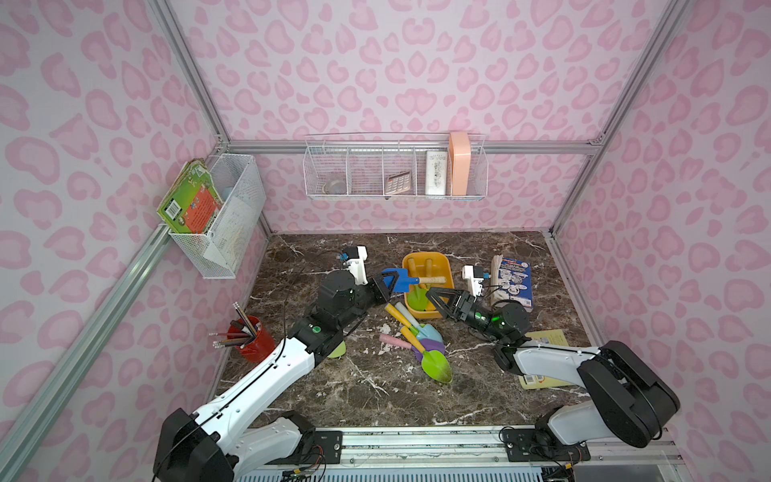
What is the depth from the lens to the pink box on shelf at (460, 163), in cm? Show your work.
Real span ~ 18.5 cm
Opposite edges: (459, 131), (461, 195)
Span in the image = sqrt((461 - 459)**2 + (195 - 131)**2) = 64 px
Focal length ~ 300 px
Distance from the camera = focal length * real span / span in the image = 300 * 18.5 / 64 = 86.7 cm
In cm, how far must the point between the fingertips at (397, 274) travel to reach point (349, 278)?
19.0
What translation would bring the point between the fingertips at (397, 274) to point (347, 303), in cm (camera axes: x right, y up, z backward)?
-9.5, -4.4, 16.6
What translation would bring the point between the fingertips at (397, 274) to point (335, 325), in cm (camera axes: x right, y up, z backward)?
-11.9, -8.7, 16.6
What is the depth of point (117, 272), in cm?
61.2
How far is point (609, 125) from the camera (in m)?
0.919
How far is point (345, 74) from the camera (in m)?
0.838
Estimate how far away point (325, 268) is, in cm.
112.2
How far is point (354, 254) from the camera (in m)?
0.677
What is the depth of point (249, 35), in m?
0.762
